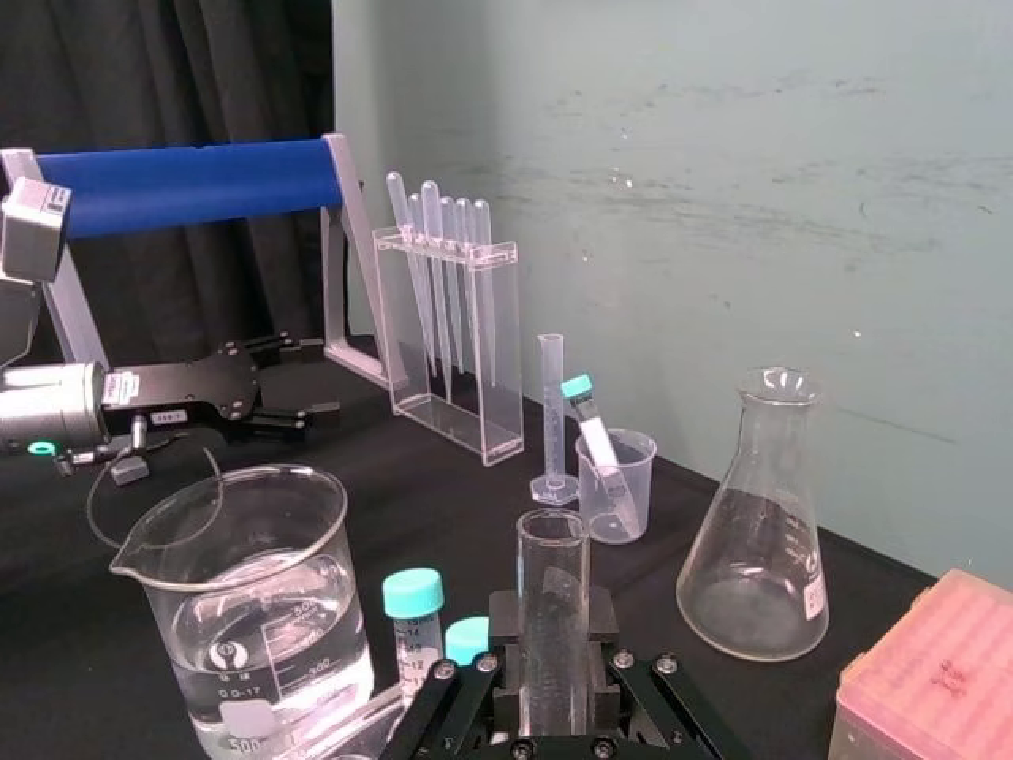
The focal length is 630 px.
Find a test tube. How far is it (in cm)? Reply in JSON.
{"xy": [554, 554], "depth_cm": 14.6}
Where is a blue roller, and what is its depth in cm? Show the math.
Position in the image: (128, 190)
Edges: (188, 147), (192, 223)
Apparent size = sqrt((192 - 188)^2 + (223 - 147)^2) = 76 px
True size ≈ 7.0 cm
Distance from the camera = focal length * true size / apparent size = 630 * 7.0 / 76 = 58.0 cm
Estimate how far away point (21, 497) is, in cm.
53.6
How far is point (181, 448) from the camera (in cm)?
60.6
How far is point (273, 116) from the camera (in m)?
0.889
